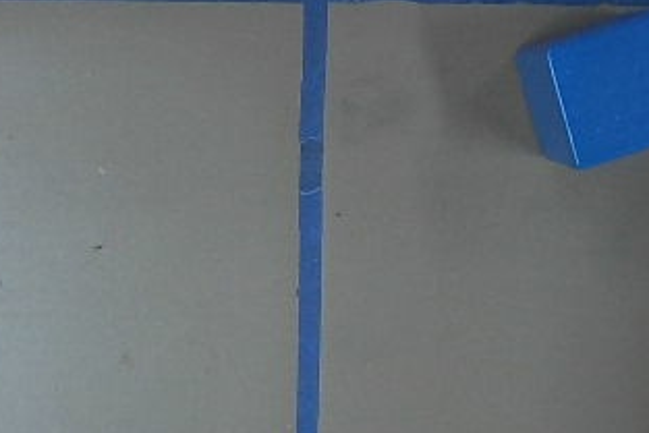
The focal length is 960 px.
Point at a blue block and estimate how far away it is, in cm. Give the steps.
Position in the image: (606, 85)
Edge pixels: (590, 29), (628, 154)
Size in the image = √((628 − 590)² + (154 − 29)²) = 131 px
Physical size ≈ 5.0 cm
Depth = focal length × physical size / size in the image = 960 × 5.0 / 131 = 36.6 cm
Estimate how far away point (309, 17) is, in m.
0.405
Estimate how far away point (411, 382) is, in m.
0.444
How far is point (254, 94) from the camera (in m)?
0.412
